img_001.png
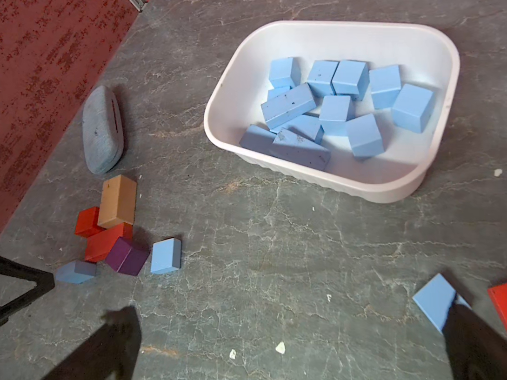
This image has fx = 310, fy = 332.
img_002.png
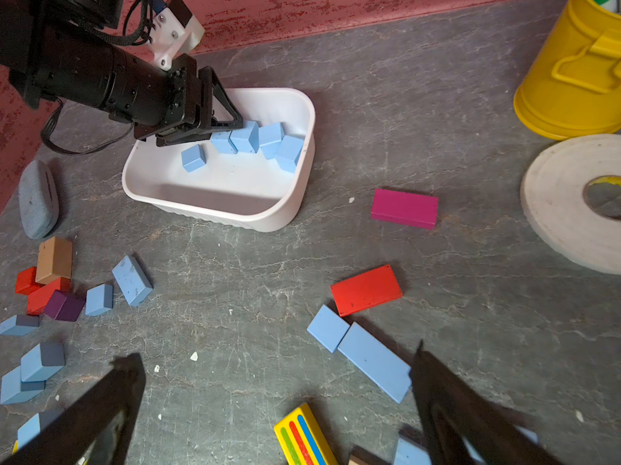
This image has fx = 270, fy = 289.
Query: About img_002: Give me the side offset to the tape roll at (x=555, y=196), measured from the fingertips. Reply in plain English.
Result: 252 millimetres right, approximately.
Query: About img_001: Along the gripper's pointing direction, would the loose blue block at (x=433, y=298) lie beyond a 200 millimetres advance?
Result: no
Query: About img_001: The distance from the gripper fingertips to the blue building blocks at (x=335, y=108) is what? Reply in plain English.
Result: I'd put it at 258 millimetres.
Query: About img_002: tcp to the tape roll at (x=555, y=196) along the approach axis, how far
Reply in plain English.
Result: 167 millimetres in the pointing direction.
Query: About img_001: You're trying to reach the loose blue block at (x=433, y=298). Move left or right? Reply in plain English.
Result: It's right for the loose blue block at (x=433, y=298).
